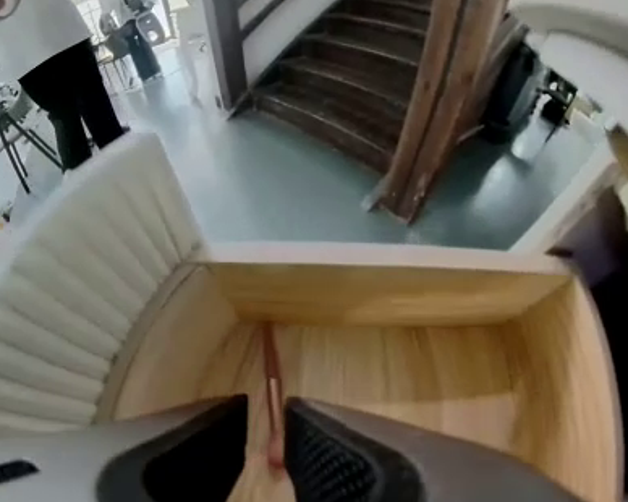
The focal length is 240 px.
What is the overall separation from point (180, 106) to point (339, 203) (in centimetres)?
168.0

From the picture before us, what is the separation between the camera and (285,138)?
140.3 centimetres

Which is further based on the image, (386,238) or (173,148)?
(173,148)

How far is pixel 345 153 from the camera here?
130.2 centimetres

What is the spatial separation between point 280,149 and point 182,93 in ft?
4.83

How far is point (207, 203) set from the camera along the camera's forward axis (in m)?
1.10

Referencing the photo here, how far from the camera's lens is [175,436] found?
0.181 ft

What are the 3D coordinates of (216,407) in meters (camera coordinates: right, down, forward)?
(-0.039, 0.065, 0.084)

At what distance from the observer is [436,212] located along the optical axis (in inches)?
44.33

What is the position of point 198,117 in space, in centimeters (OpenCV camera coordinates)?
(-81.4, -101.2, 157.6)

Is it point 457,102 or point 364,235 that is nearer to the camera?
point 457,102

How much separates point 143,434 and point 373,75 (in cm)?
175.7

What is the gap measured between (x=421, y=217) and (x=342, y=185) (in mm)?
396

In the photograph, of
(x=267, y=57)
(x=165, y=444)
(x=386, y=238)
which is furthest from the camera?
(x=267, y=57)

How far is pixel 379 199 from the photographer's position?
1.08m

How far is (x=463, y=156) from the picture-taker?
1428mm

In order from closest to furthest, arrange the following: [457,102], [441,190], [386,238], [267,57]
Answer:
[457,102] → [386,238] → [441,190] → [267,57]

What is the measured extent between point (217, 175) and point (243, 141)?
324mm

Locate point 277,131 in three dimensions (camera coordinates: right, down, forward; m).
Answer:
(-0.207, -0.742, 1.444)

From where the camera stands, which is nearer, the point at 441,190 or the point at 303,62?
the point at 441,190

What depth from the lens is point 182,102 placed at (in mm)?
1754

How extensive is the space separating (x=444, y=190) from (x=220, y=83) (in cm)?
149.2

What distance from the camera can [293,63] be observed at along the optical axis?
1458 millimetres
